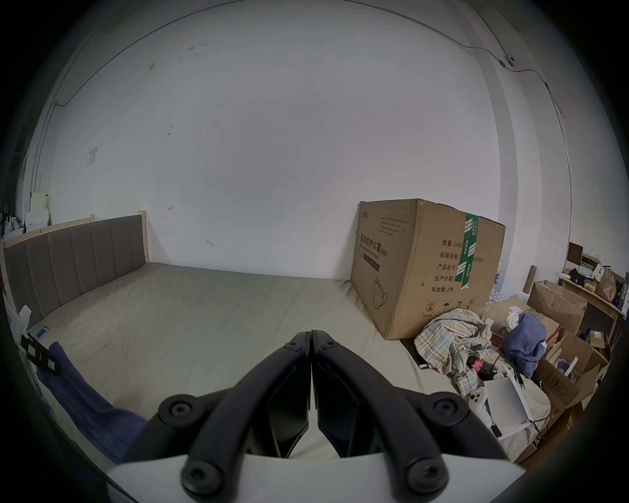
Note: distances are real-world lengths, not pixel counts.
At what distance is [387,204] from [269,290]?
0.680 m

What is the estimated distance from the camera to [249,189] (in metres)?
1.016

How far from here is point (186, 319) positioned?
556 mm

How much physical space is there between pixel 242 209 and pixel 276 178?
0.271 metres

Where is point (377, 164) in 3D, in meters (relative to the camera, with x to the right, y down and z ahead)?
(0.385, -0.535, 1.024)

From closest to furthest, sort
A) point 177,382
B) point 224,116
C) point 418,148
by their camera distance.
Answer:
point 177,382 < point 224,116 < point 418,148

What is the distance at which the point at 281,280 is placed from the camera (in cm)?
104.5

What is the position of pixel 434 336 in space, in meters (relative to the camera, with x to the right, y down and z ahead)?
(0.386, 0.273, 0.478)

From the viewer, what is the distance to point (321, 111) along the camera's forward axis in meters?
0.925

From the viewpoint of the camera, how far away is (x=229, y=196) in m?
1.016

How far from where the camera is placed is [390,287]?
2.063 feet

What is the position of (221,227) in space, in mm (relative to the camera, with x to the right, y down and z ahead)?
(-575, -154, 1055)

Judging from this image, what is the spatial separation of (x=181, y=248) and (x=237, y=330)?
874 millimetres

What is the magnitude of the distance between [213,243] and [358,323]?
96.1cm

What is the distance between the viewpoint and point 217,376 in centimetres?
36.2

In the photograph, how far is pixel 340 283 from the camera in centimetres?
108.8

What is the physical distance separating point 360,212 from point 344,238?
0.603 feet

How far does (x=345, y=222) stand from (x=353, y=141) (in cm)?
51.0

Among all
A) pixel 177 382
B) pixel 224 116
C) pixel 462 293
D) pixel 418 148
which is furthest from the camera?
pixel 418 148

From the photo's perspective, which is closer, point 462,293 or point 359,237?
point 462,293

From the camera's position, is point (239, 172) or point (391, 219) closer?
point (391, 219)

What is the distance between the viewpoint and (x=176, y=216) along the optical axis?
1013 mm
